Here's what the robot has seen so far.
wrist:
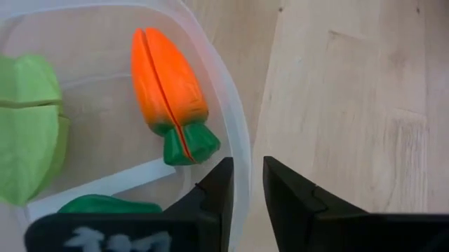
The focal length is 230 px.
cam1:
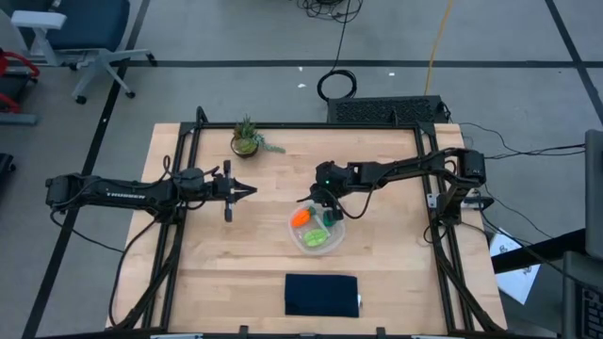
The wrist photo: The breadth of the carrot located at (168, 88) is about 35mm.
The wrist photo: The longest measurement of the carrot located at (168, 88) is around 83mm.
